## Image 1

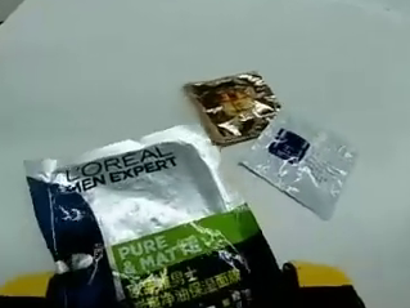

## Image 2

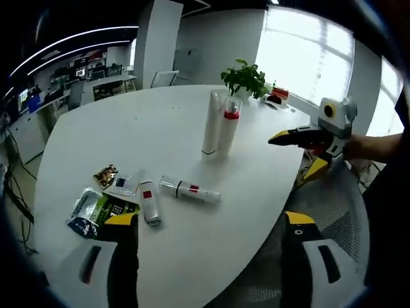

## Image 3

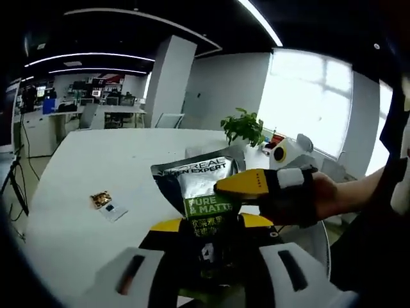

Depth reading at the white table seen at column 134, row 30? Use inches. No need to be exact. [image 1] Roughly 10 inches.
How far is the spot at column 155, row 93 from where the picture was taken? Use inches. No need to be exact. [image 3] I'd say 100 inches.
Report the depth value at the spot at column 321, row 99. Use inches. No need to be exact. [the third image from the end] About 8 inches from the camera.
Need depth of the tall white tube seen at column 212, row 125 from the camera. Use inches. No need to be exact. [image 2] Somewhere near 11 inches.
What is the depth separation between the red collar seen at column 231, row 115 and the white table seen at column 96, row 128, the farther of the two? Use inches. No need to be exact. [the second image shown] About 4 inches.
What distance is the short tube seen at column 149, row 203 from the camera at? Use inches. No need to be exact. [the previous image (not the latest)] Depth: 8 inches.
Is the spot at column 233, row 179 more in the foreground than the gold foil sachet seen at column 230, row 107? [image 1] Yes
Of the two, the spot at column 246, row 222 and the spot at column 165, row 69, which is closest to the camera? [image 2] The spot at column 246, row 222 is closer to the camera.
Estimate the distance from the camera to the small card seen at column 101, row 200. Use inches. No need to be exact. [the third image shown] It's roughly 11 inches from the lens.
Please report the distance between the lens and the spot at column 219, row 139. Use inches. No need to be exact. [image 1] 7 inches, roughly.
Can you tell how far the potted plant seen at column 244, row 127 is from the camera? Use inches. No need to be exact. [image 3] It's 41 inches away.
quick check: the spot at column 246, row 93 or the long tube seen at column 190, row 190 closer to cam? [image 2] The long tube seen at column 190, row 190 is closer.
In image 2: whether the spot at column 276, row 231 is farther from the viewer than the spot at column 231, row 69 No
